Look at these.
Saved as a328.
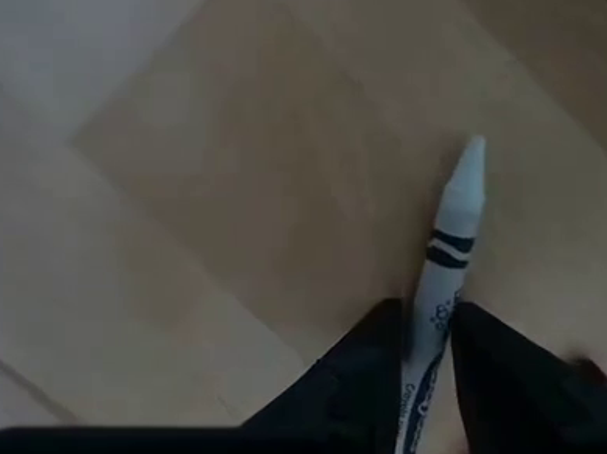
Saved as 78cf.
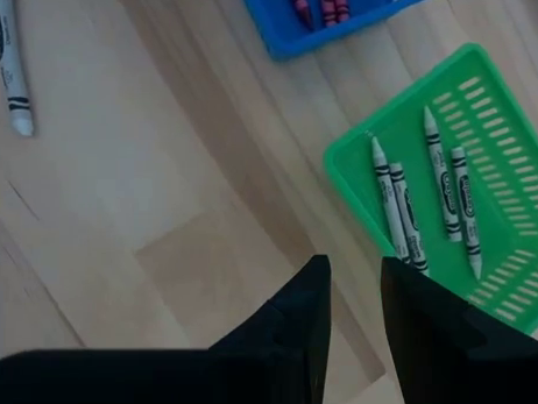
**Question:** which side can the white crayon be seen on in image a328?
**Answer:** right

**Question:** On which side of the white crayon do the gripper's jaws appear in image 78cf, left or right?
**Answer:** right

